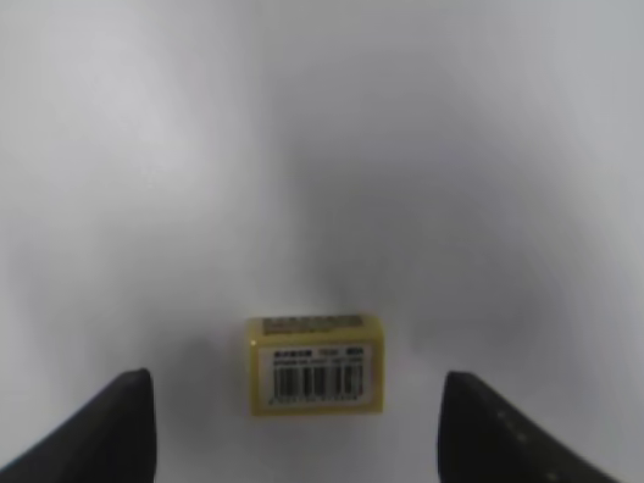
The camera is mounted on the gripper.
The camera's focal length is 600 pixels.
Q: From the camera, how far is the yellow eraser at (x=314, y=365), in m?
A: approximately 0.139m
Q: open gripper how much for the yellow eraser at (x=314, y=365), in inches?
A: approximately 1.2in
